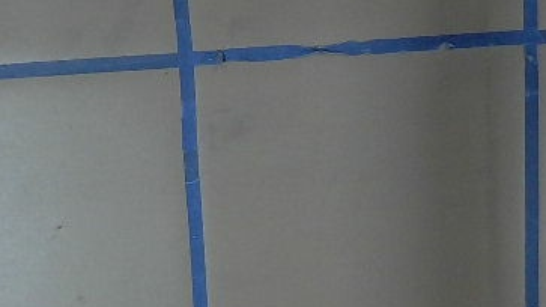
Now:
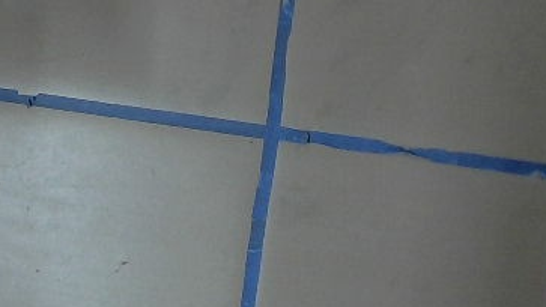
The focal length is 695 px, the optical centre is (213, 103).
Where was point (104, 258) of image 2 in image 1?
[40, 227]
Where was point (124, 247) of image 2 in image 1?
[57, 209]
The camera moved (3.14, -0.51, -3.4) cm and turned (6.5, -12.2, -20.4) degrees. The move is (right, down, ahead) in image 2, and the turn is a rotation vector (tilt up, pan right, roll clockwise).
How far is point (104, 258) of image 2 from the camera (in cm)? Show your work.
Same point in image 1: (40, 227)
Lens distortion: small
Corrected for the turn = (40, 227) rotated by (-6.5, 12.2, 20.4) degrees = (141, 261)
Parallax in x = 141 - 104 = 37 px
Pixels from centre = 141 - 213 = -72 px
Depth = (focal length × move right - pixels from centre × move ahead) / parallax = (695 × 3.14 - (-72) × (-3.4)) / 37 = (2182.3 - 244.8) / 37 = 1937.5 / 37 = 52.4 cm
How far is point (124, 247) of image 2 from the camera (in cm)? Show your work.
Same point in image 1: (57, 209)
Lens distortion: small
Corrected for the turn = (57, 209) rotated by (-6.5, 12.2, 20.4) degrees = (163, 250)
Parallax in x = 163 - 124 = 39 px
Pixels from centre = 163 - 213 = -50 px
Depth = (focal length × move right - pixels from centre × move ahead) / parallax = (695 × 3.14 - (-50) × (-3.4)) / 39 = (2182.3 - 170) / 39 = 2012.3 / 39 = 51.6 cm
